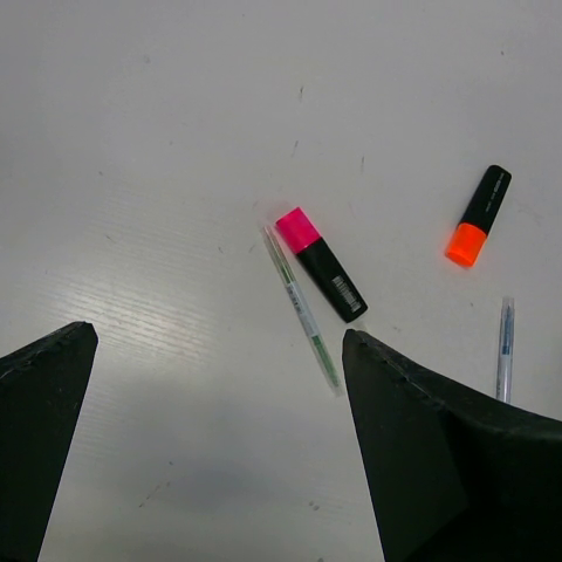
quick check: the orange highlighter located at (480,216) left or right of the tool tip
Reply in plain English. To bring the tool in line with the orange highlighter located at (480,216), nudge it right.
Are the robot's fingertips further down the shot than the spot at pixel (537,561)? No.
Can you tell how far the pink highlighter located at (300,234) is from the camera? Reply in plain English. Measured from the camera, the pink highlighter located at (300,234) is 0.379 metres away.
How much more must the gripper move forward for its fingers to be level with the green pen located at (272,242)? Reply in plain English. For the fingertips to be even with the green pen located at (272,242), the arm must advance 0.193 metres.
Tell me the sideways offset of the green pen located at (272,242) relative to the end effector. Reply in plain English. Seen from the wrist camera, the green pen located at (272,242) is offset from the fingertips by 0.036 metres right.
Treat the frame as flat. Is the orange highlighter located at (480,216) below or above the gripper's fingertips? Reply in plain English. In the frame, the orange highlighter located at (480,216) is above the gripper's fingertips.
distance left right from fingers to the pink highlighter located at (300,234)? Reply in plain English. The side-to-side move that centers the gripper on the pink highlighter located at (300,234) is 0.059 metres right.
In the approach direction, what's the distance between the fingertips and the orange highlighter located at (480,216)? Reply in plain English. Only counting the approach direction, the orange highlighter located at (480,216) is forward of the fingertip plane by 0.228 metres.
